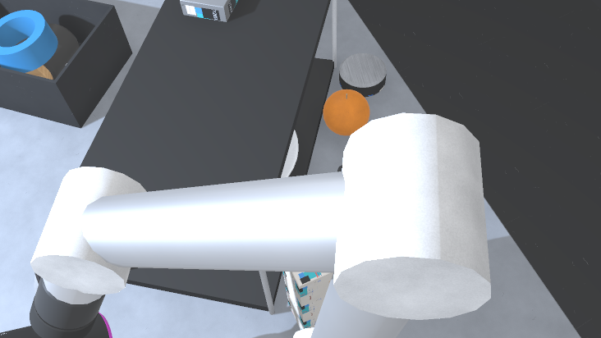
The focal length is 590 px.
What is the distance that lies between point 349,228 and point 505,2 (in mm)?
2380

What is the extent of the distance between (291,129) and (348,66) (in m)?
0.33

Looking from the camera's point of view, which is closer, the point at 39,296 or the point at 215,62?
the point at 39,296

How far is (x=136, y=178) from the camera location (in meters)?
0.76

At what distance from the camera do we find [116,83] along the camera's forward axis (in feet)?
3.73

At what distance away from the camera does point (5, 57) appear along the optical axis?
1025 mm

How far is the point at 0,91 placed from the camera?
3.491 ft

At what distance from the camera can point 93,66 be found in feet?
3.50

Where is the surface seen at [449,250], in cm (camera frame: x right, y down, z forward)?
(7.0, 3.9, 28.1)

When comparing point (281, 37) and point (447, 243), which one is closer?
point (447, 243)

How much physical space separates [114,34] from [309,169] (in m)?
0.45

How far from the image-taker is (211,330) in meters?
0.85

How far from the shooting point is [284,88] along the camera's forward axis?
83.8 cm

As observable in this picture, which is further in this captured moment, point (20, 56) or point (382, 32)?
point (382, 32)

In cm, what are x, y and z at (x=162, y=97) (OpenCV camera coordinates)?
(-19.6, -10.2, 84.0)

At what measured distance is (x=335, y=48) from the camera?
1.09m

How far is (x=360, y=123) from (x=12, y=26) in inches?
25.97
